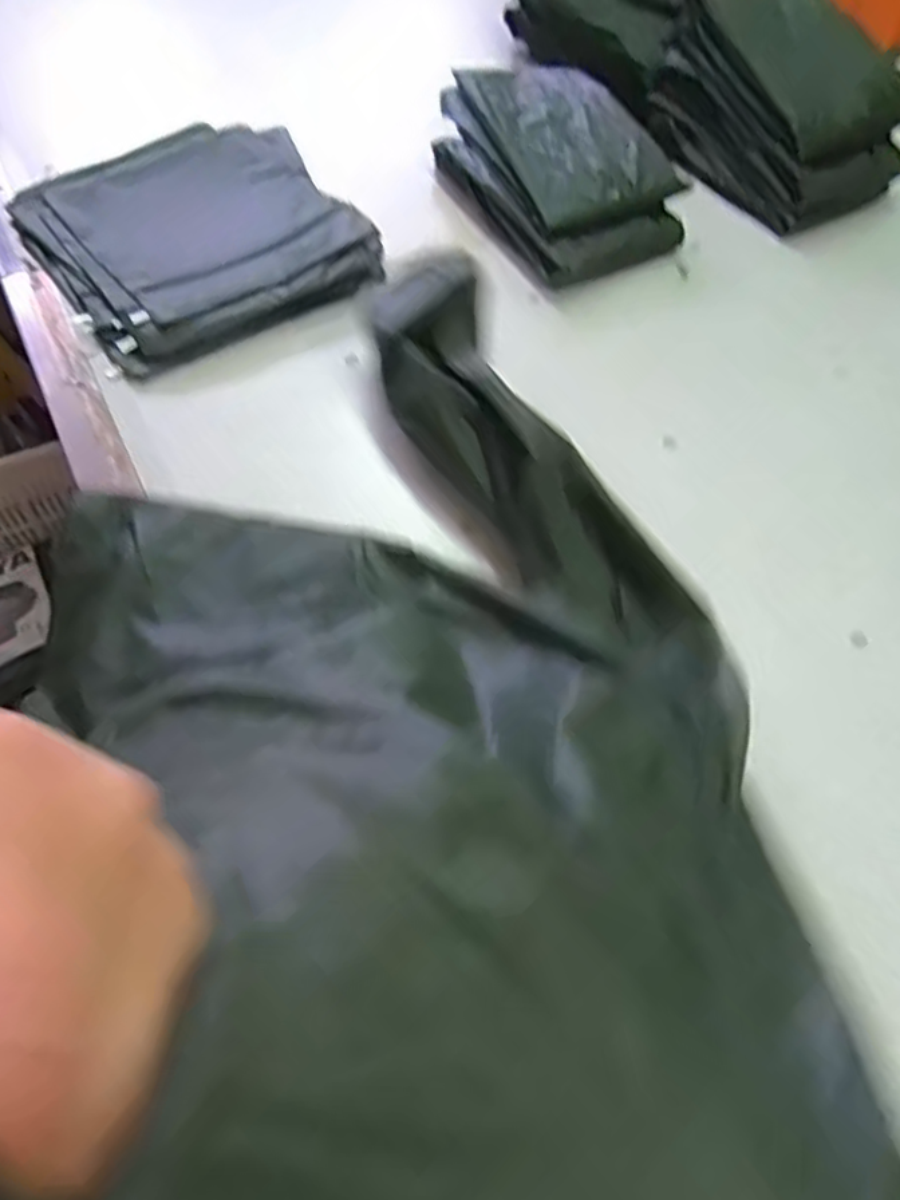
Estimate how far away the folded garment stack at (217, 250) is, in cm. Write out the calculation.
Edges: (70, 307), (338, 198)
Actual span: about 32.9 cm
Apparent span = sqrt((338 - 70)^2 + (307 - 198)^2) = 289 px
Focal length: about 790 px
Distance = focal length * actual span / apparent span = 790 * 32.9 / 289 = 89.9 cm
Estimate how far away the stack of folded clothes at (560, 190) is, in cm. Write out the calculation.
Edges: (460, 69), (638, 265)
Actual span: about 31.5 cm
Apparent span = sqrt((638 - 460)^2 + (265 - 69)^2) = 265 px
Distance = focal length * actual span / apparent span = 790 * 31.5 / 265 = 93.9 cm
